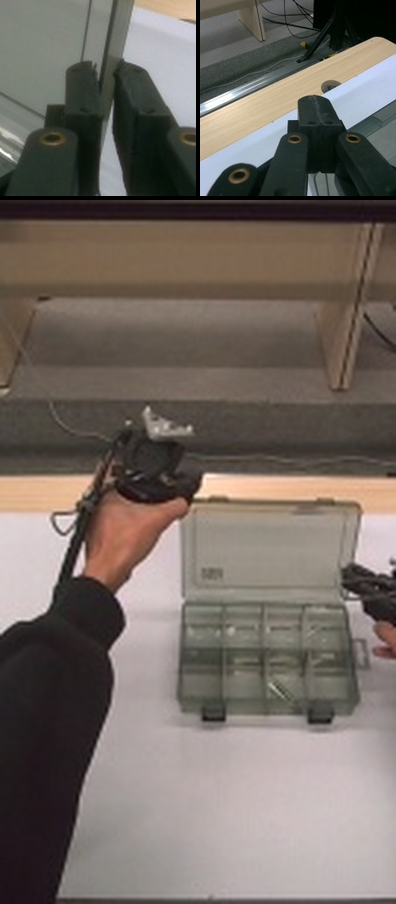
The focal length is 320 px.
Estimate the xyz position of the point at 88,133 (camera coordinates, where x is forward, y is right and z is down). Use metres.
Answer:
(0.077, -0.002, 0.008)

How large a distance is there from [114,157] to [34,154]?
11.3cm

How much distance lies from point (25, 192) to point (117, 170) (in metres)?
0.117

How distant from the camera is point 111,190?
0.159 meters

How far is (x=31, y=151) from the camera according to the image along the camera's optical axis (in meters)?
0.064

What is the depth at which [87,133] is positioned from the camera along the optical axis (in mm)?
77

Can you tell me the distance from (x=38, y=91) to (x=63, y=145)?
61 mm

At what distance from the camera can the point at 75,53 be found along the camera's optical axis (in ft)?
0.336

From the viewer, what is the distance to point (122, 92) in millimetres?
89

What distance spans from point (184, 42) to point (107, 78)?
157 mm

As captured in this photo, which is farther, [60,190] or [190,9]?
[190,9]

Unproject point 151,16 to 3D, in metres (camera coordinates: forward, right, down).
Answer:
(0.263, 0.044, -0.068)

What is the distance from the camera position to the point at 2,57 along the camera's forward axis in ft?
0.428

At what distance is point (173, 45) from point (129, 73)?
0.150m

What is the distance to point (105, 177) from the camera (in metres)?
0.164

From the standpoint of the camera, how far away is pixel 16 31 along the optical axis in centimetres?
11.8

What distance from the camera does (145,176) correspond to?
81 millimetres

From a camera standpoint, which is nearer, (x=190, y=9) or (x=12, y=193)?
(x=12, y=193)

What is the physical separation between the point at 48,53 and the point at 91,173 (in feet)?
0.163

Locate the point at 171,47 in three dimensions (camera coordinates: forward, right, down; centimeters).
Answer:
(23.5, 5.4, -3.7)
